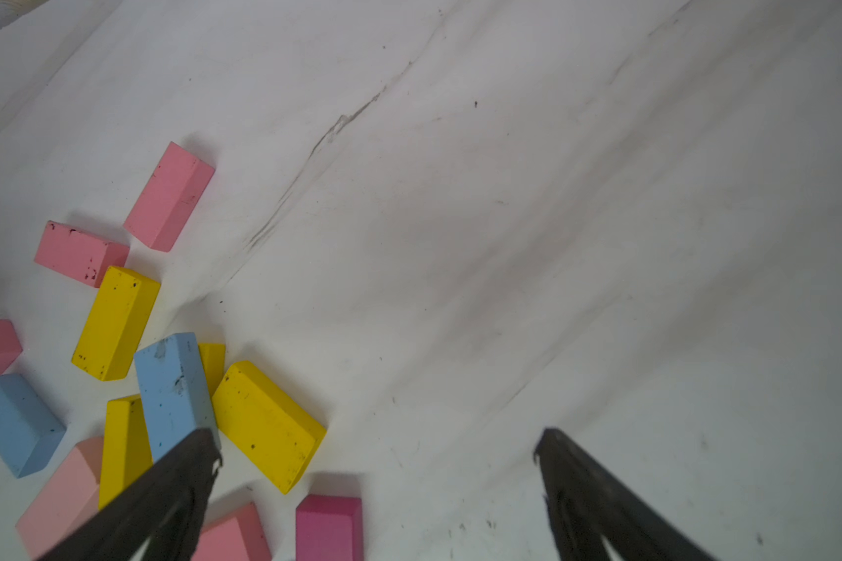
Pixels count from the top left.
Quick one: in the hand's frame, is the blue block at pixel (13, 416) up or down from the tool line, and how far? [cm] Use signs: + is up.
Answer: -8.8
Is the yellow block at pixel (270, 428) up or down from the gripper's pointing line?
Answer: down
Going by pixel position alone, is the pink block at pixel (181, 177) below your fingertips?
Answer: no
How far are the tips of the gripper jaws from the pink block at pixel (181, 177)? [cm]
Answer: 19.3
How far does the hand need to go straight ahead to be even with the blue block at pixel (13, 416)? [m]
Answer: 0.084
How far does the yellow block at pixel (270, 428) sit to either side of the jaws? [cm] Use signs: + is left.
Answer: 5.3
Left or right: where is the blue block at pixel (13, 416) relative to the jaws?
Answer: left
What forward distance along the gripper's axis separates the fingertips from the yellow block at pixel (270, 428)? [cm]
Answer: 5.2
